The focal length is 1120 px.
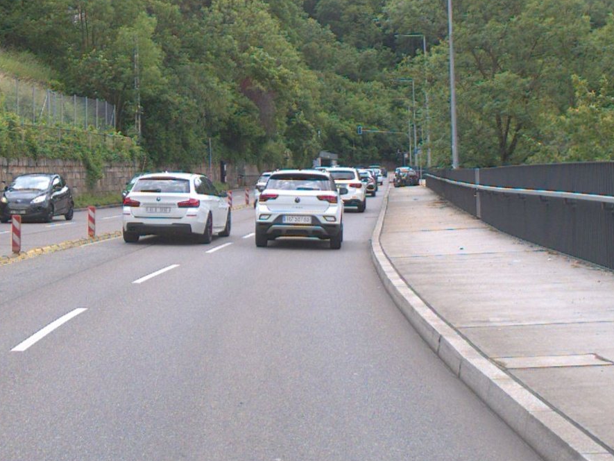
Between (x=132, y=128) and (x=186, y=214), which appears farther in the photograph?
(x=132, y=128)

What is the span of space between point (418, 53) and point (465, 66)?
8814 millimetres

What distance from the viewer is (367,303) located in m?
13.5

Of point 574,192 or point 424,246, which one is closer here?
point 574,192

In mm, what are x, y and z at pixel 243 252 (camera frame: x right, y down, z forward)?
(-1223, 400, 21721)

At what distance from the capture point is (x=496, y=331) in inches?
385

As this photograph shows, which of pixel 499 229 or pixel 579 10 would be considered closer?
pixel 499 229

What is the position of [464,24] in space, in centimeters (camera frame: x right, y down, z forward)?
(697, -877, 5070)

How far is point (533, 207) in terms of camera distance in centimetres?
1983

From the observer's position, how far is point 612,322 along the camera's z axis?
10.0 m

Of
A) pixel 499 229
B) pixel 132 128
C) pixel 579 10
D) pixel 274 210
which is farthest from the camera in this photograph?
pixel 132 128

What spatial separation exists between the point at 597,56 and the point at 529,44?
589 cm

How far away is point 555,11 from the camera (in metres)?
42.1

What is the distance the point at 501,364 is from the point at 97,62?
2213 inches

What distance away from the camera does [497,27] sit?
1988 inches

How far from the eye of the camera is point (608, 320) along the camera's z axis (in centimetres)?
1010

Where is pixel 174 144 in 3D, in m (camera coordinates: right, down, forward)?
(-7.71, -4.80, 64.75)

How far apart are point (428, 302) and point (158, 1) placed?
67.5m

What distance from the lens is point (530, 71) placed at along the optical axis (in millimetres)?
46648

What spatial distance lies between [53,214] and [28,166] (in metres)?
7.45

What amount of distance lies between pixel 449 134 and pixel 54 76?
2505cm

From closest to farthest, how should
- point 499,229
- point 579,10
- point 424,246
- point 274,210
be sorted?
point 424,246, point 274,210, point 499,229, point 579,10

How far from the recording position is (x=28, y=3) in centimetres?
6637
